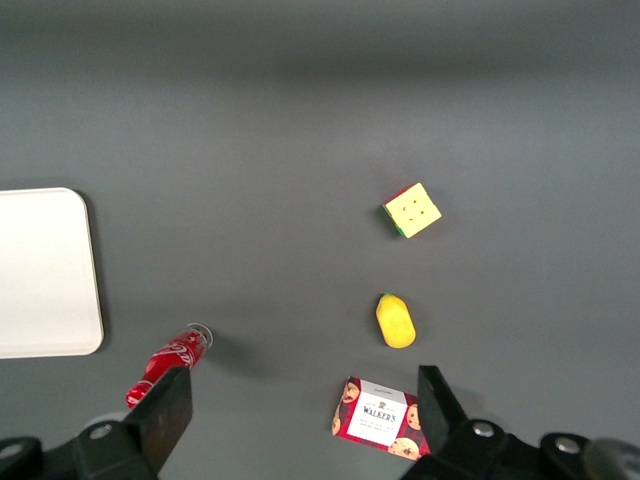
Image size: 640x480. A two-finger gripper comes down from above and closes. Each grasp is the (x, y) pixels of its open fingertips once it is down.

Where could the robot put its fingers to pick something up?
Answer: [[385, 225], [431, 193]]

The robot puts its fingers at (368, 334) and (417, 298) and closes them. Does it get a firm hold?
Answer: Yes

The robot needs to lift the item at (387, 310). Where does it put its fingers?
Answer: [[373, 326], [414, 312]]

